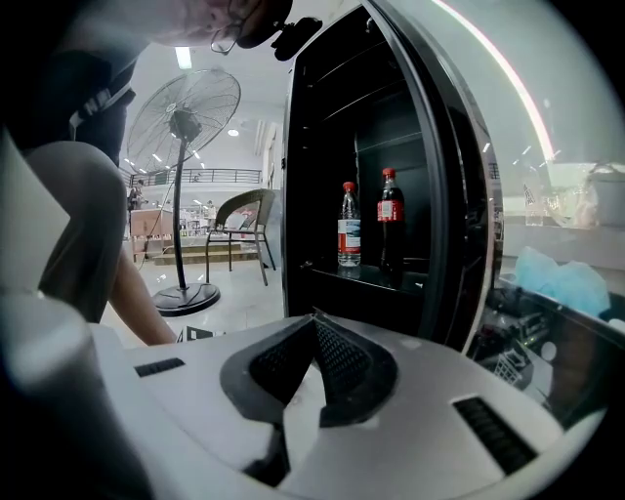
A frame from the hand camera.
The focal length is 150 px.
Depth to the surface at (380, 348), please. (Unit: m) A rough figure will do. ~0.06 meters
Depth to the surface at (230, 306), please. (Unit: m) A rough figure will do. ~0.66 meters
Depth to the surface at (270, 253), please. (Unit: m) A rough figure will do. ~1.51 meters
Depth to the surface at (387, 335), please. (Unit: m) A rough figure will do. ~0.07 meters
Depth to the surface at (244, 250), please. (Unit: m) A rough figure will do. ~2.01 meters
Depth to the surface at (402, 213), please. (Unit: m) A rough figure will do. ~0.30 meters
